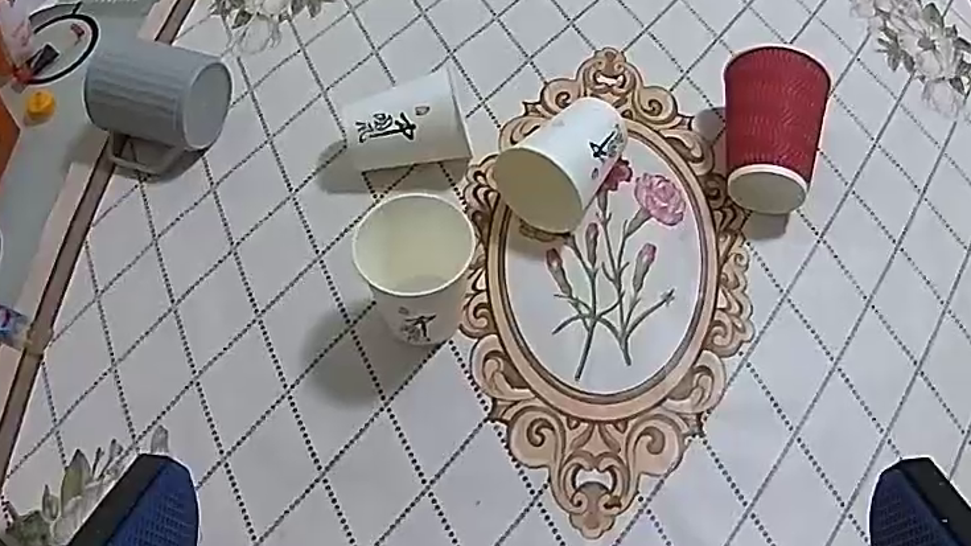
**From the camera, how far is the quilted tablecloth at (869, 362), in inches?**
Around 21.2 inches.

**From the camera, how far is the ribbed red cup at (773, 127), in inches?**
Around 22.5 inches.

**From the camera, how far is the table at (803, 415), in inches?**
Around 20.3 inches.

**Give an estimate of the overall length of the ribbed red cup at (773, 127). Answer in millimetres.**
around 132 millimetres

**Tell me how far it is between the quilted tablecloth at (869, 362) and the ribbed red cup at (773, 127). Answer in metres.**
Around 0.183 metres, point to point.

